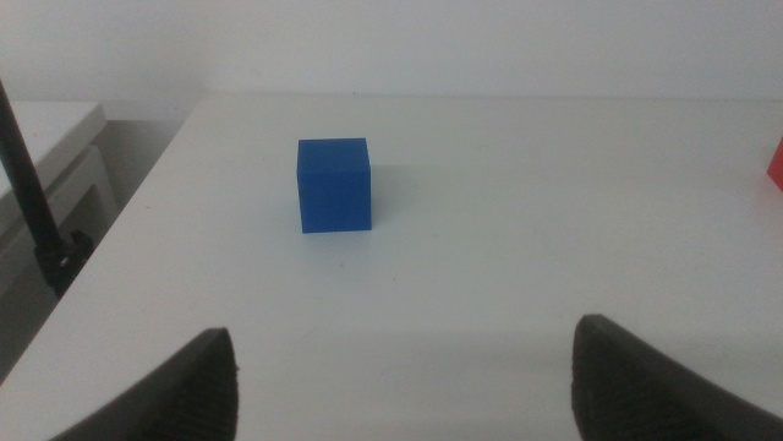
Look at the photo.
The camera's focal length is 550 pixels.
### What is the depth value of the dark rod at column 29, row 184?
~428 millimetres

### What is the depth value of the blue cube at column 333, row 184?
~378 millimetres

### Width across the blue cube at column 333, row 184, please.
~49 millimetres

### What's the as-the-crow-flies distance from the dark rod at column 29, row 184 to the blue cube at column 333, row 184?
~245 millimetres

